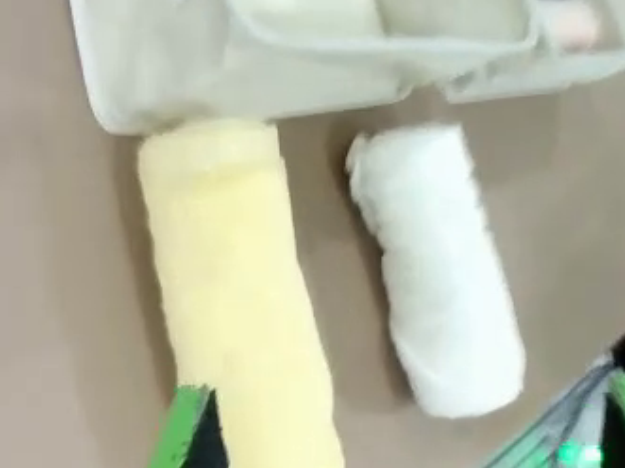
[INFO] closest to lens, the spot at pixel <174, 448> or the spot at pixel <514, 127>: the spot at pixel <174, 448>
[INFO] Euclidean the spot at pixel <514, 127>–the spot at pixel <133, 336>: 45.3cm
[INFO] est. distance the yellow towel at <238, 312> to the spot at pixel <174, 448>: 22.0cm
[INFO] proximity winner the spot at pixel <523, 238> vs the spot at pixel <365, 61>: the spot at pixel <365, 61>
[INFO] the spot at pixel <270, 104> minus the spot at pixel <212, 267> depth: 7.5cm
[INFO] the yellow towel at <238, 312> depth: 34.0cm
